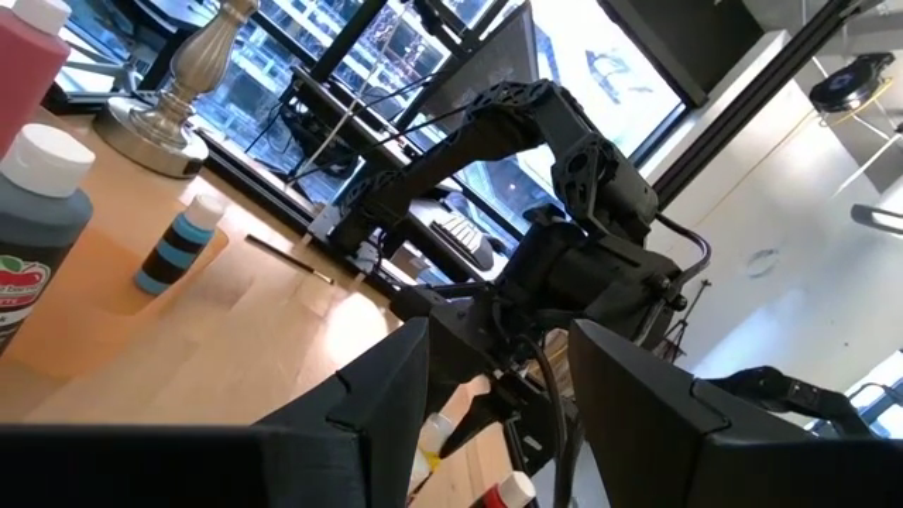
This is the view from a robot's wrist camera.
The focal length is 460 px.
Q1. How far past the fingertips, in the pointing direction, is the bottle @ (48, 161) in inches? No need to be exact.
A1. About 4 inches.

Q2. What translation, sideways and vertical only, points the jaws at the bottle @ (48, 161) in inches? No need to be exact.
A2. Left by 8 inches, up by 1 inch.

